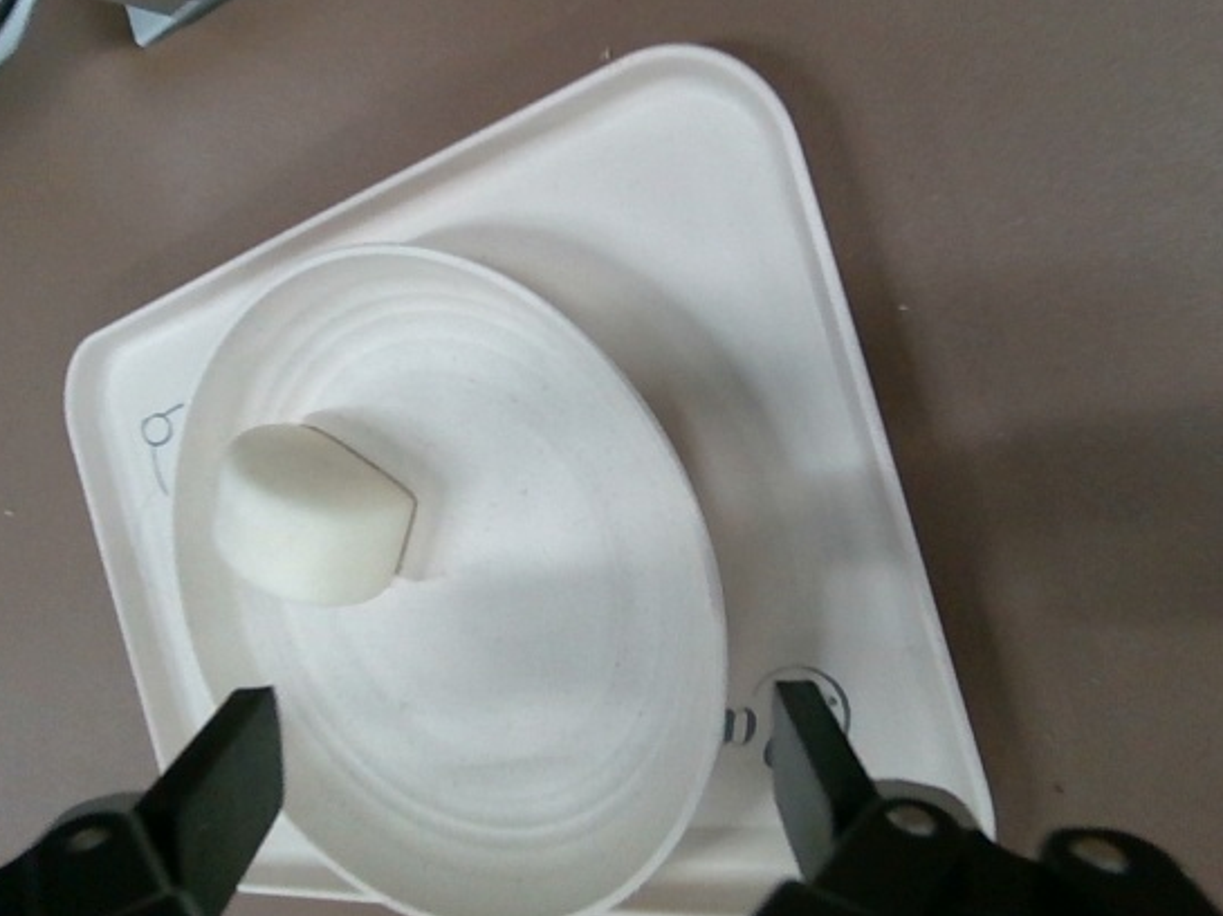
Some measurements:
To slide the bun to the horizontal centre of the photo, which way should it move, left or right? Right
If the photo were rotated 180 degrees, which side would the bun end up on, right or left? Right
